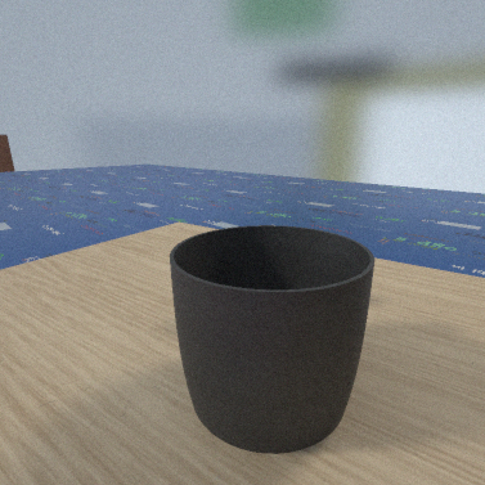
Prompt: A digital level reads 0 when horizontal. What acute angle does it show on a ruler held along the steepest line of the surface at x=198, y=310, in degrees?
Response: roughly 89°

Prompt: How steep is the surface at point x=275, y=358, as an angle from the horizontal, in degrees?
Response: roughly 88°

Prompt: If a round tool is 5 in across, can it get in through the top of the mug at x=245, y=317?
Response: no

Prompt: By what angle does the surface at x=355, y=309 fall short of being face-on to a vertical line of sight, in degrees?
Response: roughly 89°

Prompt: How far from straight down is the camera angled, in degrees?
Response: roughly 73°

